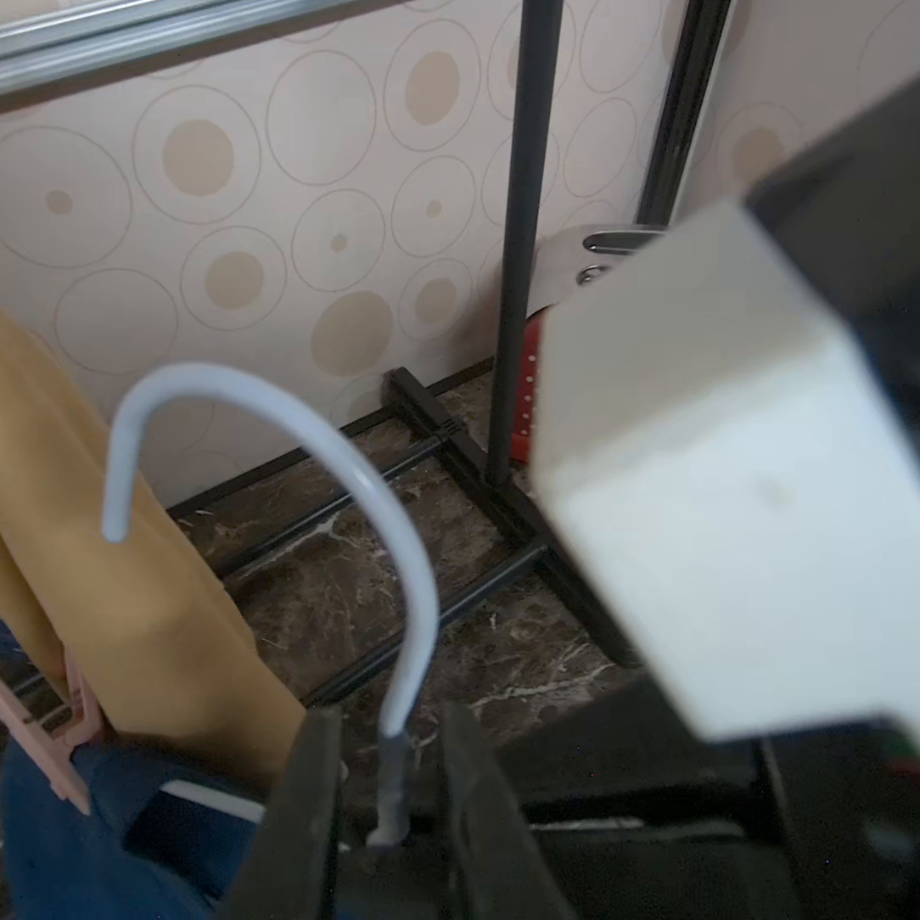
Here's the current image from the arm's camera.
Prompt: Distance the end effector must still advance to draw level with the pink plastic clothespin?
Response: 5.9 cm

Prompt: In the image, to point at the pink plastic clothespin, up or down for the end effector?
Response: Down

Prompt: If I wanted my jaws lined up with the pink plastic clothespin, how far would I slide sideways?
Response: 11.3 cm left

